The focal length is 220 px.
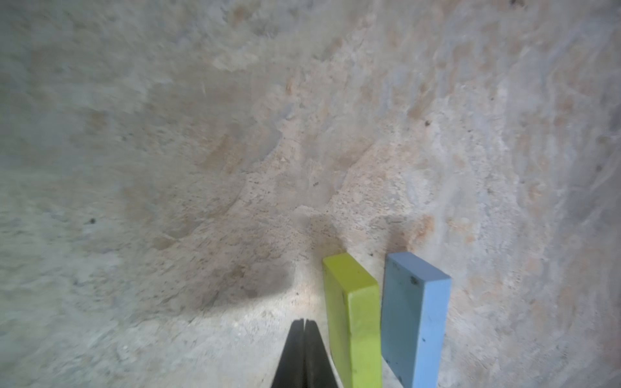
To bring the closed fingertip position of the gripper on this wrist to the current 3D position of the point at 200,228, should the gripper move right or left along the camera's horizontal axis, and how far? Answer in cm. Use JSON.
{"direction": "left", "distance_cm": 4.4}

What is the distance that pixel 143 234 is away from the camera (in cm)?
9.3

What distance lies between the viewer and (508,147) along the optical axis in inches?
4.93

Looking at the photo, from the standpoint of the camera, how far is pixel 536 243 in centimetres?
14.6

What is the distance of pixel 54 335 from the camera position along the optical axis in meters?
0.094

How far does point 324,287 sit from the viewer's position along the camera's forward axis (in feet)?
0.380

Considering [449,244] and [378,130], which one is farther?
[449,244]

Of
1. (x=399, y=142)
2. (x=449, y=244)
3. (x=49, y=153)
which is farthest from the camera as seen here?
(x=449, y=244)

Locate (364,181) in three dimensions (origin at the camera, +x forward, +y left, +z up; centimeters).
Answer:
(11.0, -3.2, 1.2)

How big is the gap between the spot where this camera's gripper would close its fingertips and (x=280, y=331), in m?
0.028

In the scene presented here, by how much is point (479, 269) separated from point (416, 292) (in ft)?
0.241

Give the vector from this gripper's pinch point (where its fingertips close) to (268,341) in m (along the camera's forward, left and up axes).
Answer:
(0.023, 0.016, -0.017)

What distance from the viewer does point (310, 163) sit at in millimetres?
102

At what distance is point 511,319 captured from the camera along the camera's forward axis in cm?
15.7

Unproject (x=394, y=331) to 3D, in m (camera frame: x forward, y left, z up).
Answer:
(0.118, -0.051, -0.064)

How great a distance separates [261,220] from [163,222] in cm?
4.2

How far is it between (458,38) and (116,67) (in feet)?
0.489

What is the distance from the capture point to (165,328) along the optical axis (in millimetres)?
104

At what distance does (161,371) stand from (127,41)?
13.6 cm

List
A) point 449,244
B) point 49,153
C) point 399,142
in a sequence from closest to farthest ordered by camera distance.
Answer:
1. point 49,153
2. point 399,142
3. point 449,244

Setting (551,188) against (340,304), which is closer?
(340,304)

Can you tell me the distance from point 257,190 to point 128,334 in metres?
0.086

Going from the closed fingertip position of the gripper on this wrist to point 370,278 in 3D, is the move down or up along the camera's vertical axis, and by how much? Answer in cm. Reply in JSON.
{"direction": "up", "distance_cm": 2.2}

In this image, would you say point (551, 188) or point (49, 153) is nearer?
point (49, 153)

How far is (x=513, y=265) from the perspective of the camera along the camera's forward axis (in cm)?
14.6

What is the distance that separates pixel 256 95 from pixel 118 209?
7.2cm

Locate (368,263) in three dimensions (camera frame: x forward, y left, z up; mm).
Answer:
(121, -38, -29)
